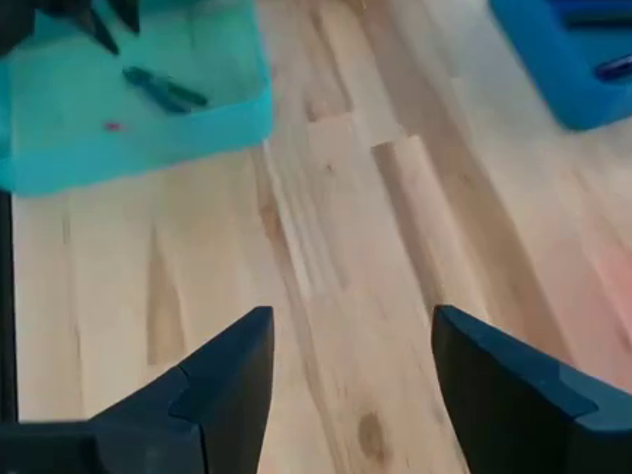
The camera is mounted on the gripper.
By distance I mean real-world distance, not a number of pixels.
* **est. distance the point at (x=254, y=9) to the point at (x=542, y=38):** 270 millimetres.
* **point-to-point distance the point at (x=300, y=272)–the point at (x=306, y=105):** 157 millimetres.
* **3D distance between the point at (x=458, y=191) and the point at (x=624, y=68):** 196 millimetres.
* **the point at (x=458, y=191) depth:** 383 millimetres.
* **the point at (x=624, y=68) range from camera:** 414 millimetres.
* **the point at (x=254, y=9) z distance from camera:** 470 millimetres.
